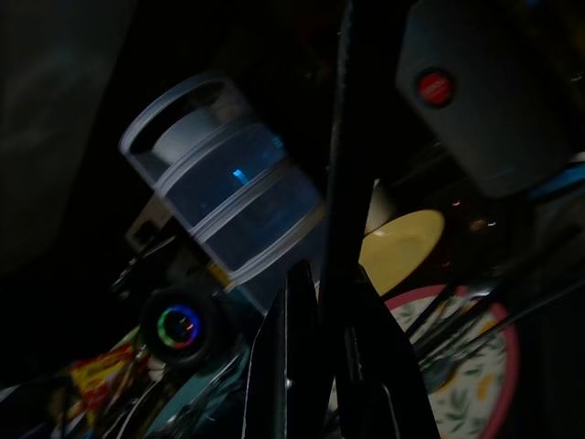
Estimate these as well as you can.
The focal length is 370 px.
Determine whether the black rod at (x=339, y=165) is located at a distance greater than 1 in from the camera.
Yes
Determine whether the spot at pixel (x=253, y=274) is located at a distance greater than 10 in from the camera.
Yes
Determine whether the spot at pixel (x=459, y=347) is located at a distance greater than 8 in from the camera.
Yes
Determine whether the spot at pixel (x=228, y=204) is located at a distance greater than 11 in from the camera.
Yes
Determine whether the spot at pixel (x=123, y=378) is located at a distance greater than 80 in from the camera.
No
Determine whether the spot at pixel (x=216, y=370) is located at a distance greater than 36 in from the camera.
No
